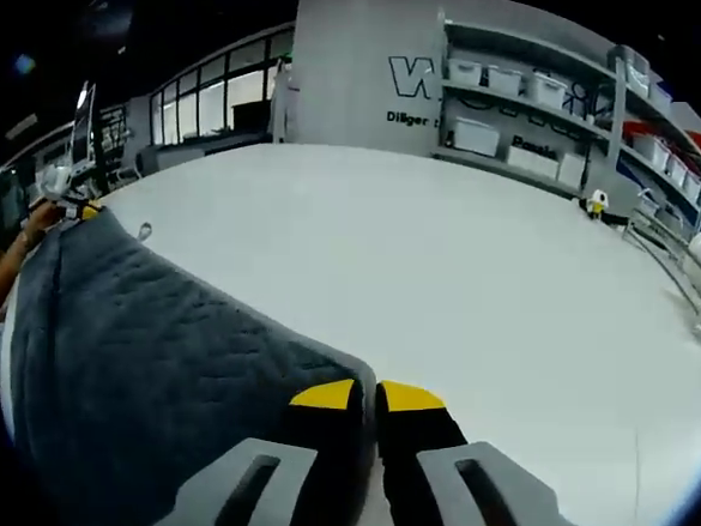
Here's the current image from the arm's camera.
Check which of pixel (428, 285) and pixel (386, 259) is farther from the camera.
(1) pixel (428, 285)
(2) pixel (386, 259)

2

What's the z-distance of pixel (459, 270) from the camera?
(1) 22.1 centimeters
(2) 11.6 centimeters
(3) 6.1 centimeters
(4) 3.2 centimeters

1

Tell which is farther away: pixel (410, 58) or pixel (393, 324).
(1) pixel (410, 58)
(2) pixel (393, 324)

1

